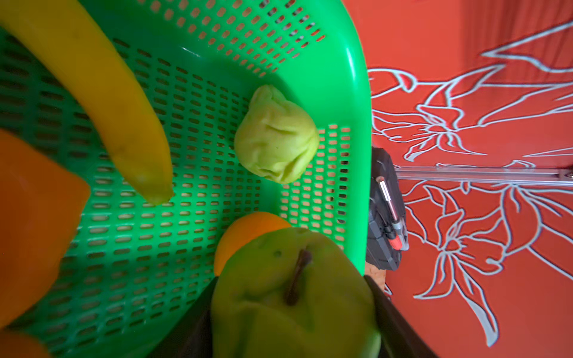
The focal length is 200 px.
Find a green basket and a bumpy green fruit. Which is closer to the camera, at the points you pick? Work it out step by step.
Green basket: pixel (201, 51), depth: about 15.3 cm
Bumpy green fruit: pixel (293, 301), depth: about 6.9 cm
Depths: 6.9 < 15.3
Answer: bumpy green fruit
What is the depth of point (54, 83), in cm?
10.1
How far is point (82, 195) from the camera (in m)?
0.081
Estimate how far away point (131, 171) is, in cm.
10.7
